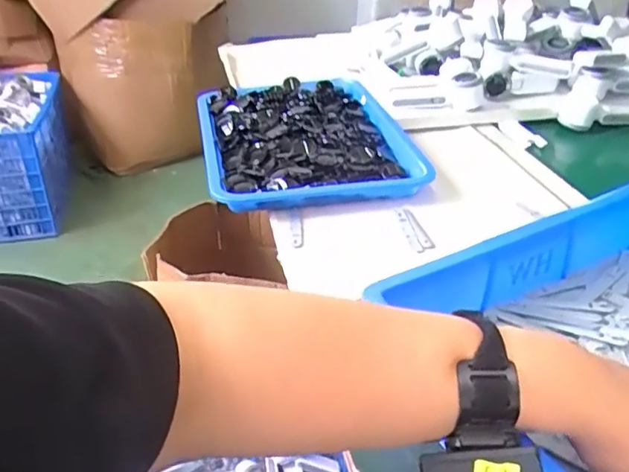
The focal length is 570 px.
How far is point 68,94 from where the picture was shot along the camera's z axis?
2130 mm

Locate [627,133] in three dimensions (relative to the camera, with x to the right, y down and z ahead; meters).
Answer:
(0.604, -0.198, 1.104)

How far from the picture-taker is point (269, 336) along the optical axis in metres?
0.32

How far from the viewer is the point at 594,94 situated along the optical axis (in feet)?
3.49

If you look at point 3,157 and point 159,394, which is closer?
point 159,394

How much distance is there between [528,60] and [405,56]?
253mm

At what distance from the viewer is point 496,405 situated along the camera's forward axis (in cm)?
33.4

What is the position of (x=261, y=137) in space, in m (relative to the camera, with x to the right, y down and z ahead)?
(-0.088, -0.165, 0.956)

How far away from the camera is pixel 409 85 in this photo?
1130 mm

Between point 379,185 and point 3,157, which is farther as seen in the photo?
point 3,157

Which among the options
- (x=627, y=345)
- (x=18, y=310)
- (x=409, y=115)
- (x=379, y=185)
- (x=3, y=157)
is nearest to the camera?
(x=18, y=310)

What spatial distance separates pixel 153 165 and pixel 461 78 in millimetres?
1803

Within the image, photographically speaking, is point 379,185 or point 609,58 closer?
point 379,185

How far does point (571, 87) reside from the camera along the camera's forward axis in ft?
3.53

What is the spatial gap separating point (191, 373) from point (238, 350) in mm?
28

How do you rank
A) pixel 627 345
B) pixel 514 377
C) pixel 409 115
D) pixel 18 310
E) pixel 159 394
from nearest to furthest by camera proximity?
pixel 18 310 → pixel 159 394 → pixel 514 377 → pixel 627 345 → pixel 409 115

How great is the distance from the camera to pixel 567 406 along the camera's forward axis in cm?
35.3

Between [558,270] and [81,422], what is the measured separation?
1.752 ft

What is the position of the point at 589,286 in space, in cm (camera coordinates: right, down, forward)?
(29.8, 5.5, 61.9)

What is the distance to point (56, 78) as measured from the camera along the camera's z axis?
2.26 meters

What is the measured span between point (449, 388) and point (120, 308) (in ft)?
0.63

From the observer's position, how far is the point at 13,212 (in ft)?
6.37

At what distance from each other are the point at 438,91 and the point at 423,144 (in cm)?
10.0
